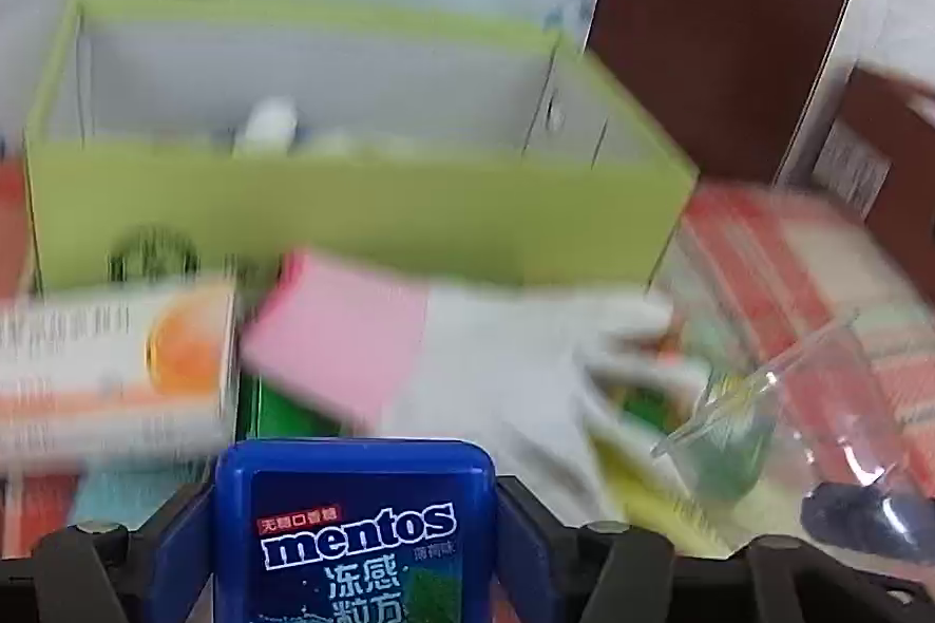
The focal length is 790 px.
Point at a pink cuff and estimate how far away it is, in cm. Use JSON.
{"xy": [337, 337], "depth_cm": 26.3}
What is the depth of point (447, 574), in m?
0.126
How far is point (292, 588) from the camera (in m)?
0.124
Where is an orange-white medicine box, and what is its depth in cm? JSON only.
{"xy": [67, 380], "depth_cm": 24.6}
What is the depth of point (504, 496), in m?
0.129
